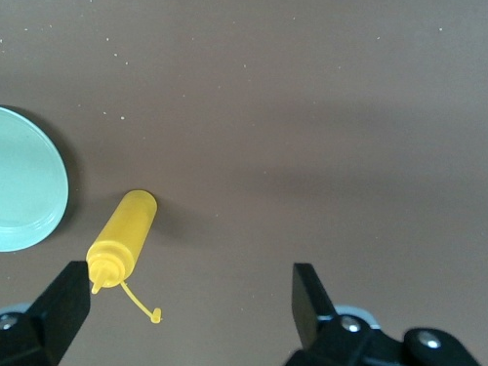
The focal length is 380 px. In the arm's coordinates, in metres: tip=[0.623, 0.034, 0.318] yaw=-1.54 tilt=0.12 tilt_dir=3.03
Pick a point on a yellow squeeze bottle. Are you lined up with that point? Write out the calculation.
Yellow squeeze bottle: at (115, 248)
Spot straight below the gripper: (212, 126)
Offset right in the picture ~ -0.093 m
Offset up in the picture ~ -0.093 m
Picture right, in the arm's axes = (cos(yaw), sin(yaw)) = (cos(-1.54), sin(-1.54)) = (0.031, -1.000)
Picture up, in the arm's axes = (-sin(yaw), cos(yaw)) = (1.000, 0.031)
Move = offset right * picture right + offset up * picture up = -0.093 * (0.031, -1.000) + (-0.093) * (1.000, 0.031) = (-0.096, 0.090) m
Goal = tip + move = (0.623, 0.034) + (-0.096, 0.090) = (0.527, 0.124) m
Length of the move = sqrt((-0.096)**2 + 0.090**2) = 0.132 m
Lined up (within 0.02 m)? 0.132 >= 0.02, so no
